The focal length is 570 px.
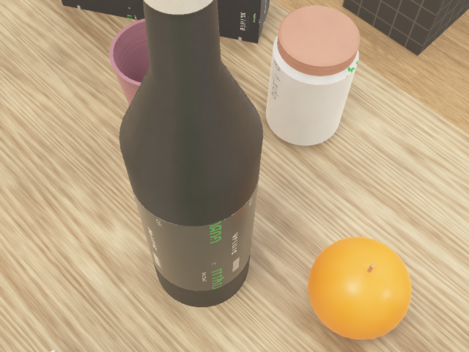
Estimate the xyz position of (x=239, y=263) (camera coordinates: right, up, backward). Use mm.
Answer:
(4, -61, -397)

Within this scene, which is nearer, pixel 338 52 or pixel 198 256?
pixel 198 256

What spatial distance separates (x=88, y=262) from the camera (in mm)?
459

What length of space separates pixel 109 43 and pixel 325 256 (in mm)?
320

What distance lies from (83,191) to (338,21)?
10.04 inches

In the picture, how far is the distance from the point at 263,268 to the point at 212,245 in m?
0.130

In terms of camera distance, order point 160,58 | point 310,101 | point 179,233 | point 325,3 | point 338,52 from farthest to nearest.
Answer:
point 325,3 → point 310,101 → point 338,52 → point 179,233 → point 160,58

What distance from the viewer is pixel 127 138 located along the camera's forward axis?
28.5cm

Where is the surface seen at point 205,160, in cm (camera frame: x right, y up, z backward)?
(-1.4, 0.7, -27.0)

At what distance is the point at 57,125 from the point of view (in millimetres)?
525

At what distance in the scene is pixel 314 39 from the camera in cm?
43.3

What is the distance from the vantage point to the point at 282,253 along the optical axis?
466 mm

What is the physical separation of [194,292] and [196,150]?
0.175 metres

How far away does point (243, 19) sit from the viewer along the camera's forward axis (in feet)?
1.819

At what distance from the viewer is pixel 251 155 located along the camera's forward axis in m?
0.288

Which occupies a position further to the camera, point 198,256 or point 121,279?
point 121,279

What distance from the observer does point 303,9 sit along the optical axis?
0.449 meters
